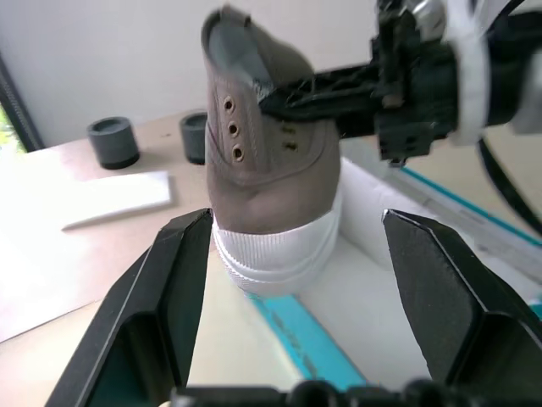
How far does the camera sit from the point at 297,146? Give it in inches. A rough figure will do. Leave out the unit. 7
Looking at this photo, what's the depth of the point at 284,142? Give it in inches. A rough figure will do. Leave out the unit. 7
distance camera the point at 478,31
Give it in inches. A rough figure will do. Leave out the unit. 6
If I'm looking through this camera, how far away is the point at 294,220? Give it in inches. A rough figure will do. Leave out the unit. 7
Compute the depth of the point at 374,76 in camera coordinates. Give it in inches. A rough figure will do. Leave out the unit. 7
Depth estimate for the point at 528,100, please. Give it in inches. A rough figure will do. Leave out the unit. 6
